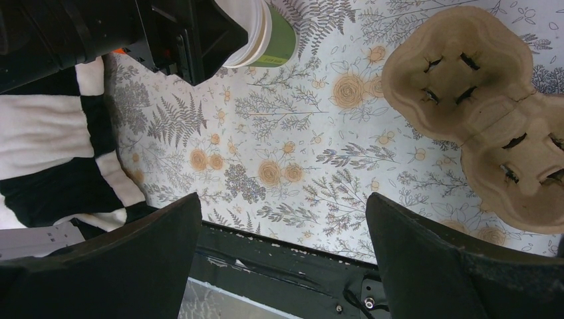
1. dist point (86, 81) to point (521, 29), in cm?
about 66 cm
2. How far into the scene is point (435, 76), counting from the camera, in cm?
about 30 cm
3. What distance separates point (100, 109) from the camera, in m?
about 0.56 m
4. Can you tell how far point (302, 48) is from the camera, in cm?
about 40 cm
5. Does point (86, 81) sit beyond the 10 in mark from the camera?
yes
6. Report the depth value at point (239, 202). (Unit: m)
about 0.49 m
